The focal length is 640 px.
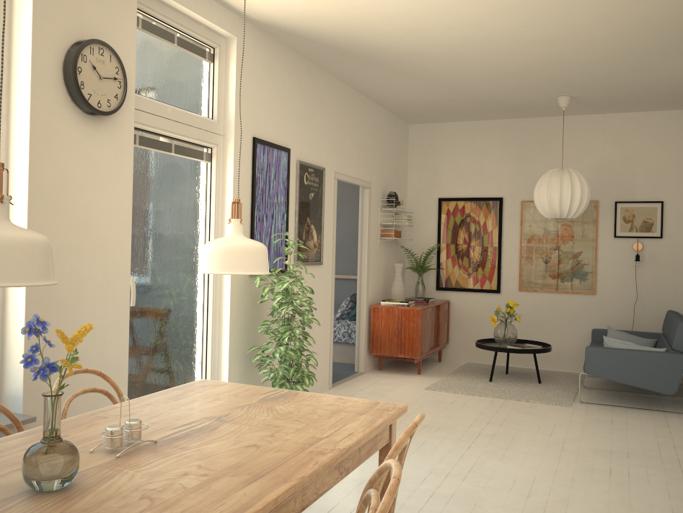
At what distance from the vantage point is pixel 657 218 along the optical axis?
6.88 m

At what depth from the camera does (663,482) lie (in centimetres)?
372

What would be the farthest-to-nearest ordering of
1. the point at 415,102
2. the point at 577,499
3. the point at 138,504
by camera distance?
the point at 415,102 → the point at 577,499 → the point at 138,504

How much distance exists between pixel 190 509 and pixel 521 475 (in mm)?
2918

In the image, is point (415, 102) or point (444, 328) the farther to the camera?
point (444, 328)

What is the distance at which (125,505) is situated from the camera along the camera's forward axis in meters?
1.35

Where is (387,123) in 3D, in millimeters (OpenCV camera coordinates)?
(526, -1519, 7265)

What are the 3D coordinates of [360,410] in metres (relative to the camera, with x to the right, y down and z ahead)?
(0.06, 0.53, 2.19)

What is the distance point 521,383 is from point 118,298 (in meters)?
4.34

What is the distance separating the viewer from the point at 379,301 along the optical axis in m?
7.19

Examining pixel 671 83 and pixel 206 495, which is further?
pixel 671 83

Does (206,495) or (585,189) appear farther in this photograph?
(585,189)

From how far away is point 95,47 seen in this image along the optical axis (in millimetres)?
3141

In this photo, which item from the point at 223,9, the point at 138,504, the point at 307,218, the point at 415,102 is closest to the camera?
the point at 138,504

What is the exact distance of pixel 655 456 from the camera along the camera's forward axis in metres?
4.20

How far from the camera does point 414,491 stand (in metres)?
3.49

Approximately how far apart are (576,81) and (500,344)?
2686 mm

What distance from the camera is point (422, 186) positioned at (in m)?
7.94

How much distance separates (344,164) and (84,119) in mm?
3261

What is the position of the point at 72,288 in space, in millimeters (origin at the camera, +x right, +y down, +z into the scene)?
(-1315, 155, 3140)

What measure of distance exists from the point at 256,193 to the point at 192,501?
343 cm

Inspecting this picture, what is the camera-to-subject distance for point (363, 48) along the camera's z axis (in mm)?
5042

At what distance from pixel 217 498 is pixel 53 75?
2364 millimetres
